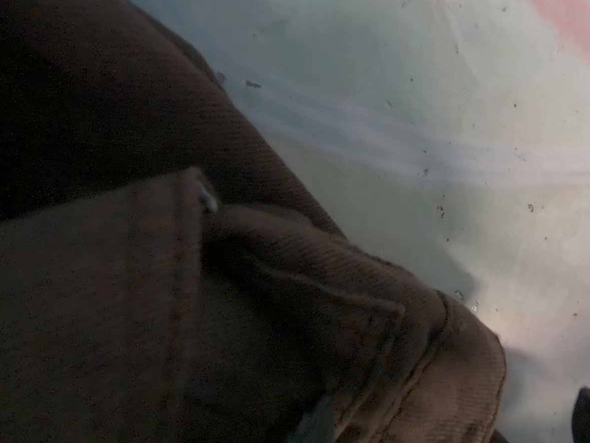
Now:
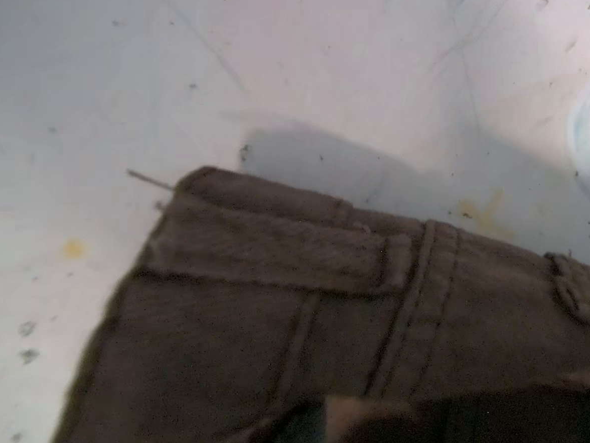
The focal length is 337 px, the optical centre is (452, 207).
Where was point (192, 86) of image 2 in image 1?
out of view
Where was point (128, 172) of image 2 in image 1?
out of view
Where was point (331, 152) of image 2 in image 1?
out of view
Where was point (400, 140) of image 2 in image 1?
out of view
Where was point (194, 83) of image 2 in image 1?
out of view
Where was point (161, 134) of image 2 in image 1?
out of view
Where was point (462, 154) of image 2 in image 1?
out of view
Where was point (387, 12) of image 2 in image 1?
out of view
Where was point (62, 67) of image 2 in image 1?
out of view
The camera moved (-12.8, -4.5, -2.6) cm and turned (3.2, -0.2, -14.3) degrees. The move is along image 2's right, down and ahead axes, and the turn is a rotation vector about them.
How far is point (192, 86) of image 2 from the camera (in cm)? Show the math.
Match in image 1: out of view, so can't triangulate
Depth ~ 9.0 cm
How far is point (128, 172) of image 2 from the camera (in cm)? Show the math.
Match in image 1: out of view, so can't triangulate
Depth ~ 8.7 cm
